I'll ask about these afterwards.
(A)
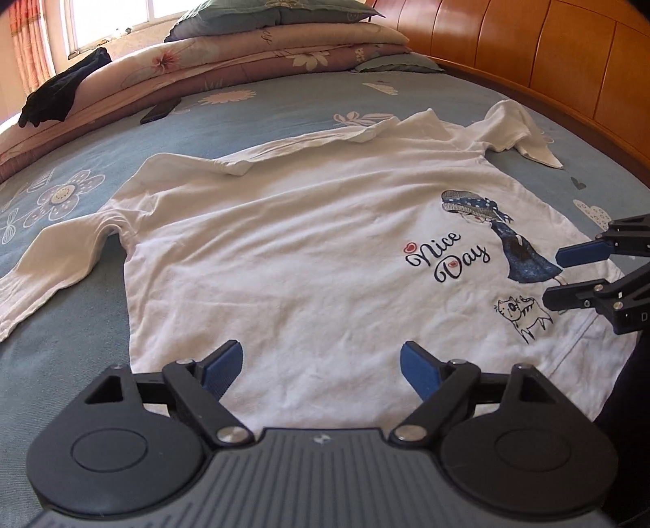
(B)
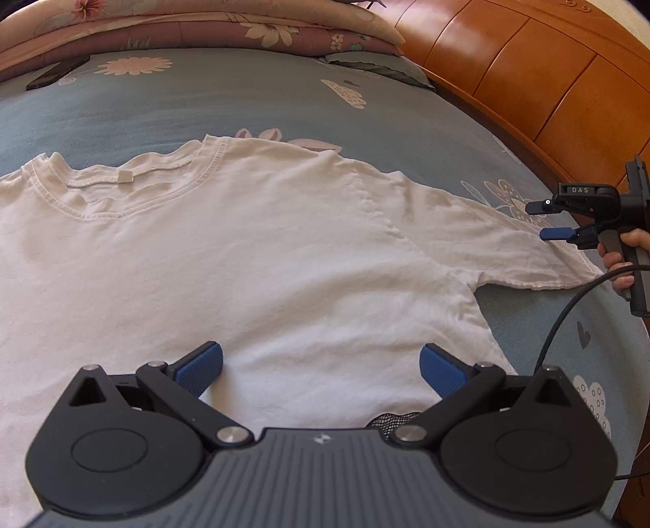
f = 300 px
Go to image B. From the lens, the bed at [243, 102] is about 339 millimetres away.
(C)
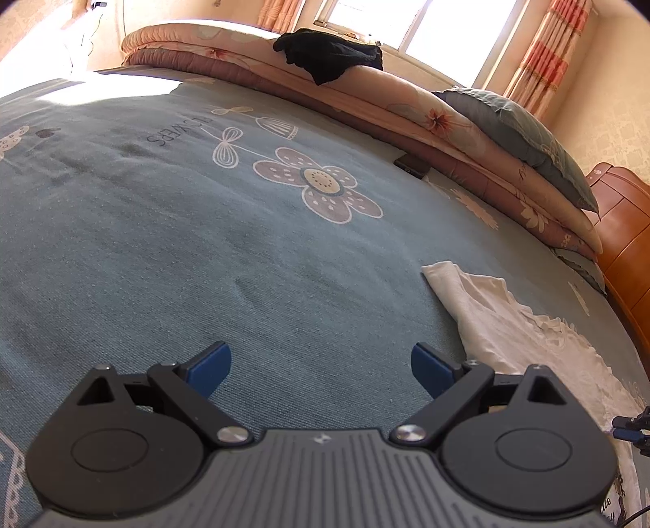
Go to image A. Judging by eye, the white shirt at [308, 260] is 240 millimetres from the camera.
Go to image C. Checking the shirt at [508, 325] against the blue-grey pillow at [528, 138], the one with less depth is the shirt.
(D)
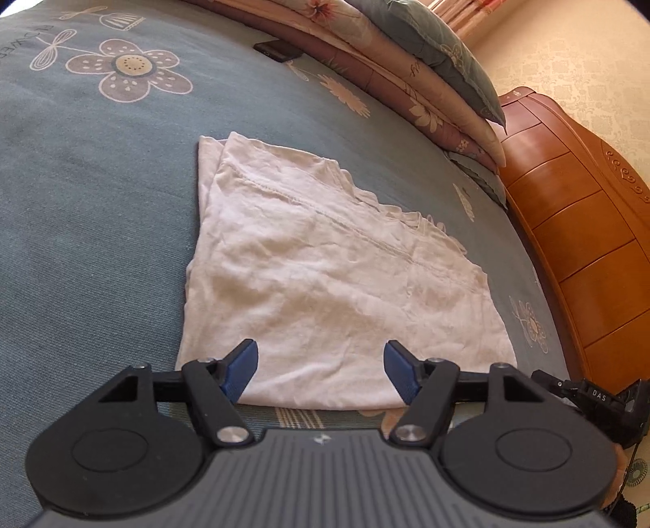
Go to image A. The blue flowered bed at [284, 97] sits 614 millimetres from the camera.
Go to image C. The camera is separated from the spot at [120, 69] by 591 millimetres.
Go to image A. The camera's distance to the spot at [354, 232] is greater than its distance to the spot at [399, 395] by 98 millimetres.
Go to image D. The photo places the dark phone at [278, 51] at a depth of 537 millimetres.
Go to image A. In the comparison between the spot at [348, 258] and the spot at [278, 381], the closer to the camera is the spot at [278, 381].
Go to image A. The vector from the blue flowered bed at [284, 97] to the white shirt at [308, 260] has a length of 552 millimetres.
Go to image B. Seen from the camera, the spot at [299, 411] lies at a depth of 137 millimetres.
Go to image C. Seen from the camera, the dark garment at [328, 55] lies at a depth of 606 millimetres.
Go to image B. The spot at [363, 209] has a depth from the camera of 249 millimetres.
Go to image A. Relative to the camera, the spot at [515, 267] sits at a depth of 233 millimetres.
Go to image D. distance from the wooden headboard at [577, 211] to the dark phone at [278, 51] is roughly 1172 millimetres
